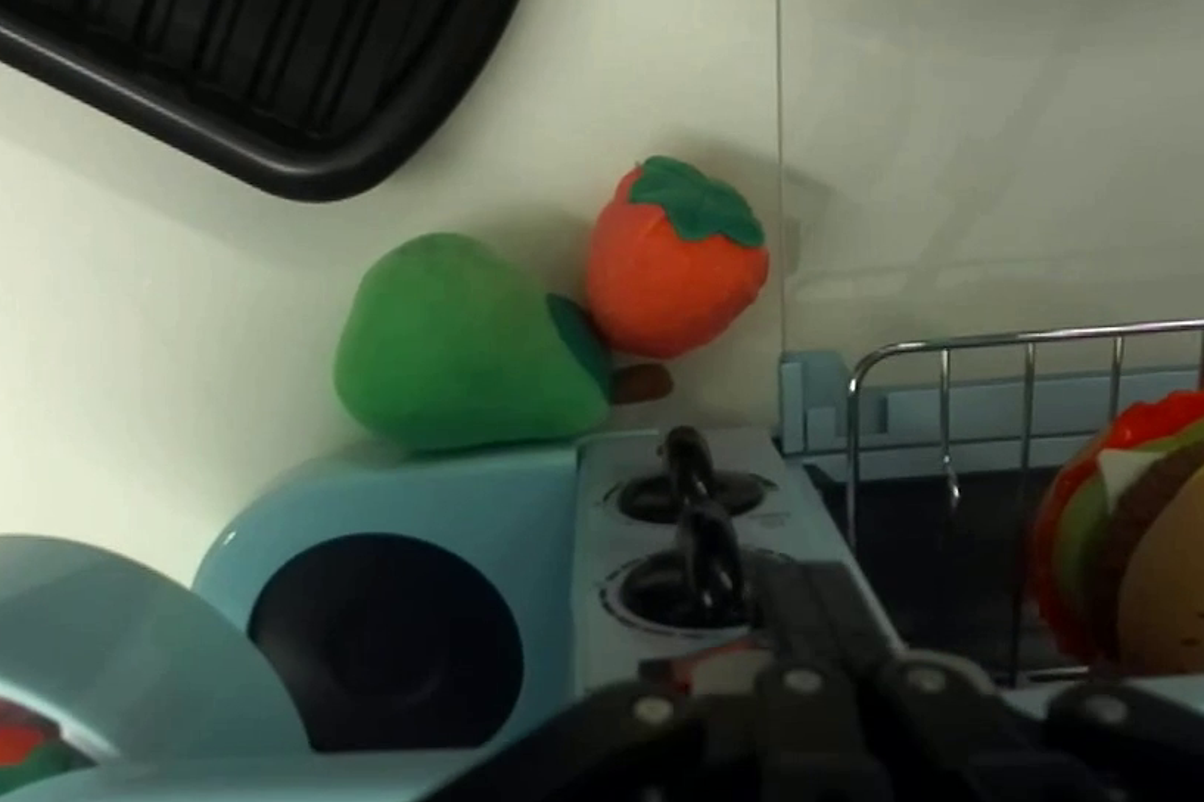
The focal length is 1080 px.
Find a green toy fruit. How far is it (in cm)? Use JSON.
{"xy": [469, 356], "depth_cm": 29.5}
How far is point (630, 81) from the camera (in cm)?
32.4
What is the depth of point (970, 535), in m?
0.338
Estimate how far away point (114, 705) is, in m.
0.186
